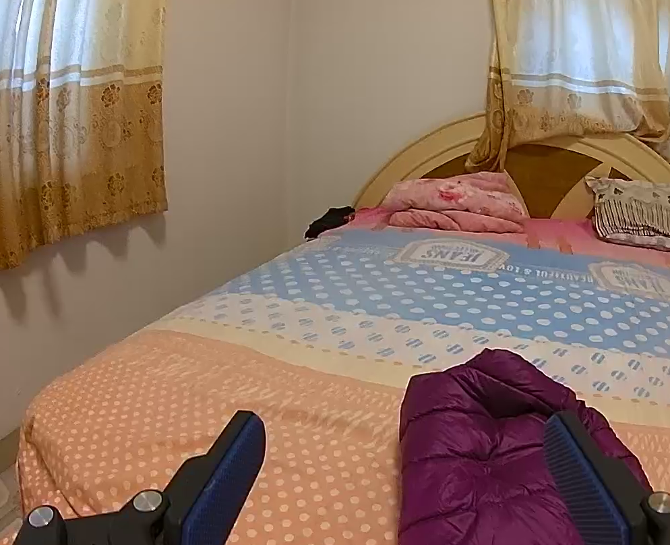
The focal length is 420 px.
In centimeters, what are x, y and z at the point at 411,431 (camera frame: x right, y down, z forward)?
(7.1, 15.2, 37.2)

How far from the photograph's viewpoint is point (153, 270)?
171.3 cm

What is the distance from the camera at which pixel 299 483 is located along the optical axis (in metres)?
0.405

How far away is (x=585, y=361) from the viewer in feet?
1.986

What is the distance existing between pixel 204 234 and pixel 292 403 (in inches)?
62.07

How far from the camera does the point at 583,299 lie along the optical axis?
857 millimetres

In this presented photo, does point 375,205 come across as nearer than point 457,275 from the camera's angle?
No

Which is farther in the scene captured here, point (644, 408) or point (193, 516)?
point (644, 408)

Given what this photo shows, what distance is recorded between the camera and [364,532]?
336 millimetres

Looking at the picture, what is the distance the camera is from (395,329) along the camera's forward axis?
2.496ft

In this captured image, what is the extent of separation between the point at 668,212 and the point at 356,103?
5.536 feet

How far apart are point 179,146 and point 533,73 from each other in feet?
5.455

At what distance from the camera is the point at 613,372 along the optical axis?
559 mm

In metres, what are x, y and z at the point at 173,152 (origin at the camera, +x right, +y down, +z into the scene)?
(-0.733, -0.537, 1.706)

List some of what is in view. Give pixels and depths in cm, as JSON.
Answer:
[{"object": "pink folded blanket", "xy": [453, 203], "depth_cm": 156.0}, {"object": "purple puffer jacket", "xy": [486, 506], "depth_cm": 26.8}, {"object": "bed", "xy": [278, 446], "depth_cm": 46.6}, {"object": "striped pillow", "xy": [648, 216], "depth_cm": 137.5}]

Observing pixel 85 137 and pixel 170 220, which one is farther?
pixel 170 220

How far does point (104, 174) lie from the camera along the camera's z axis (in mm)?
1361

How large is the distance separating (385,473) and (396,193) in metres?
1.379
